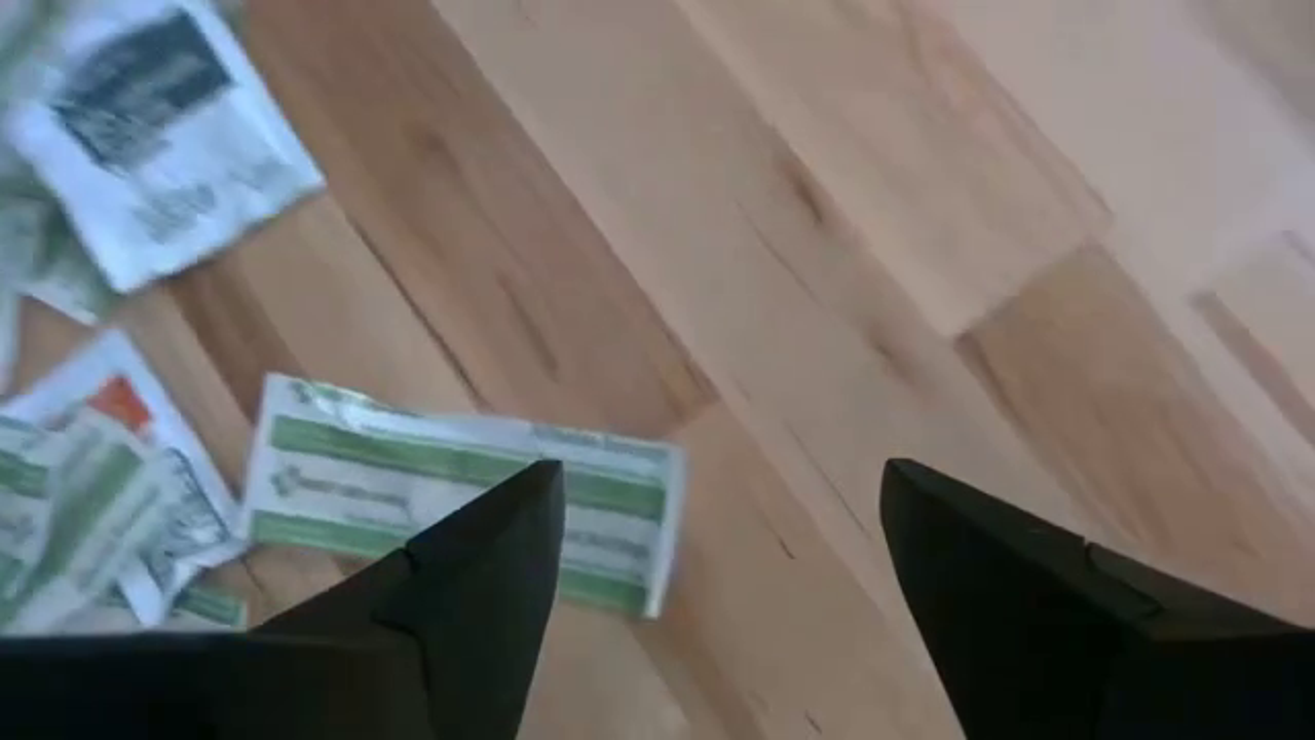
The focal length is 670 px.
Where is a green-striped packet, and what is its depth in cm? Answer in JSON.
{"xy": [366, 469], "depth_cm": 14.2}
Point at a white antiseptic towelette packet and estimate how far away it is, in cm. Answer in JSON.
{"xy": [148, 130], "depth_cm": 14.9}
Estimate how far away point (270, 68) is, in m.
0.154
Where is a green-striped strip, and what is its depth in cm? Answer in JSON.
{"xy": [481, 469], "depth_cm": 14.1}
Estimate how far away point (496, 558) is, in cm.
7.5
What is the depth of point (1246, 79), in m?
0.138
